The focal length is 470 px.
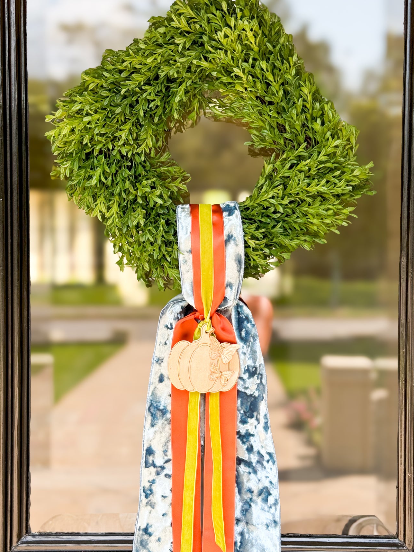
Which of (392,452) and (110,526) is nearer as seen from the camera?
(110,526)

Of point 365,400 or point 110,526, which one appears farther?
point 365,400

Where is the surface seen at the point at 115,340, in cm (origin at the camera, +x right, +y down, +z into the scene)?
(-42, 30, 214)

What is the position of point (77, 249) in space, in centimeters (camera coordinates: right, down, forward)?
(-50, -10, 182)

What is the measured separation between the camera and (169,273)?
759mm

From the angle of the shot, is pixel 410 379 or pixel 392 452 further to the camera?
pixel 392 452

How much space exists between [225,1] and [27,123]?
1.36ft

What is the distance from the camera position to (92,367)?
2.19m

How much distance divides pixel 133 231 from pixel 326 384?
1.43 m

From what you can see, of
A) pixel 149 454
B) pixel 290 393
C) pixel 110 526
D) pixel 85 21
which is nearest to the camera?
pixel 149 454

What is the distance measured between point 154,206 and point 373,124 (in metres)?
1.38

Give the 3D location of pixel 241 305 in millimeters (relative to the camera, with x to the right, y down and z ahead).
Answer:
(58, 50, 782)

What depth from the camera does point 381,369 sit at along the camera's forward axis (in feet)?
6.65

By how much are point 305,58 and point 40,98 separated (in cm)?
90

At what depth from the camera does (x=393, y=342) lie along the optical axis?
5.53 feet

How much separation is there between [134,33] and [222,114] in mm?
506

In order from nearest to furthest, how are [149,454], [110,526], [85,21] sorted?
[149,454], [110,526], [85,21]

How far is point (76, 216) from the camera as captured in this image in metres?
1.85

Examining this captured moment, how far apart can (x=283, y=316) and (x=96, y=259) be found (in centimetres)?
87

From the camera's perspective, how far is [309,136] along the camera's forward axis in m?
0.76

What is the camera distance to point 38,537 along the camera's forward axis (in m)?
0.86

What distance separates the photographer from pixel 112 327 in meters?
2.13

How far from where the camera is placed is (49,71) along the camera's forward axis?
1.68 metres
